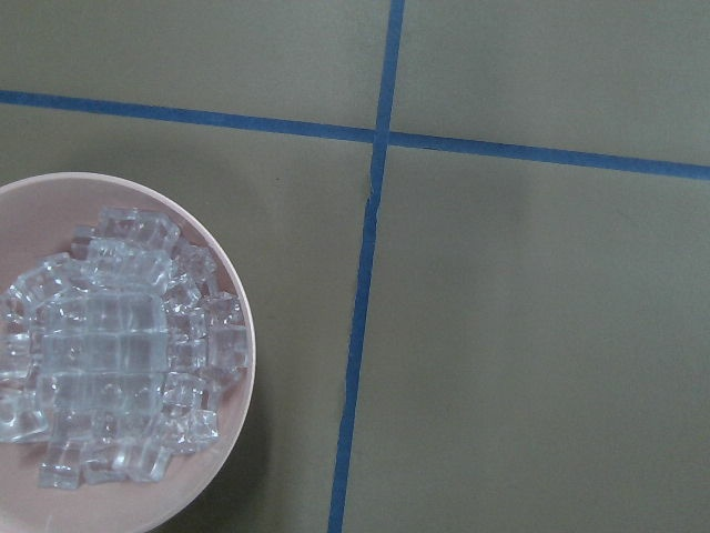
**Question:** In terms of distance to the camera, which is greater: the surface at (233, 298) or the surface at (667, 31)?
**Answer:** surface at (667, 31)

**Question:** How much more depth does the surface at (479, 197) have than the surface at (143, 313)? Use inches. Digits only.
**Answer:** 2.4

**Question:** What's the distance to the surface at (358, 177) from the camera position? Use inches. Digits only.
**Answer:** 14.7

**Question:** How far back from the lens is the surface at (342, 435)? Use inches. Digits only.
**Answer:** 14.4

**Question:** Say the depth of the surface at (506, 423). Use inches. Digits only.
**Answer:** 14.4

